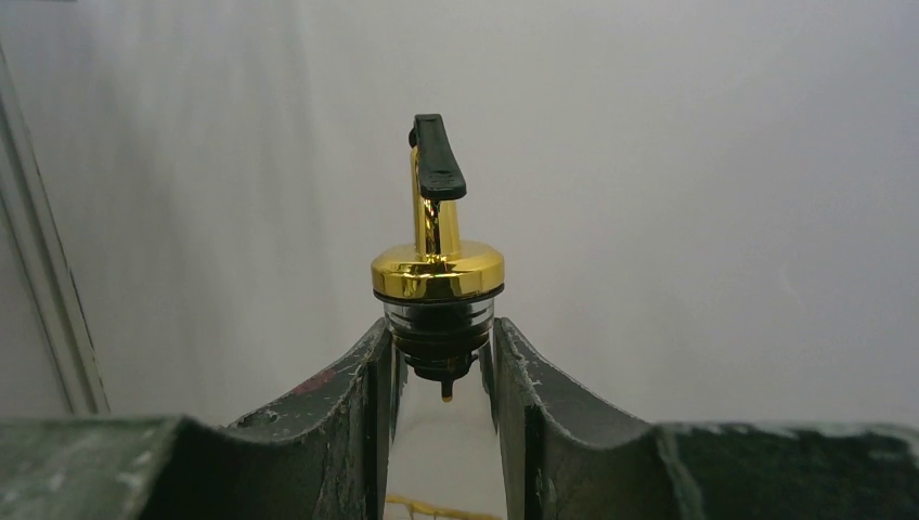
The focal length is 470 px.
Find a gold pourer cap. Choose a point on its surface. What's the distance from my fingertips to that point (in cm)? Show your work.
Where the fingertips would meet: pixel (447, 328), depth ≈ 14.9 cm
Gold pourer cap: pixel (438, 275), depth ≈ 10.9 cm
Ahead = object depth − fingertip depth = 10.9 − 14.9 = -4.0 cm
Right of the fingertips ≈ -0.1 cm
Down from the fingertips ≈ -1.8 cm
Straight-line distance = √(ahead² + right² + down²) = √((-4.0)² + (-0.1)² + (-1.8)²) = 4.4 cm
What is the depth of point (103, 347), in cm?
53.2
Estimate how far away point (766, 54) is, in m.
0.206
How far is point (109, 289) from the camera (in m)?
0.492
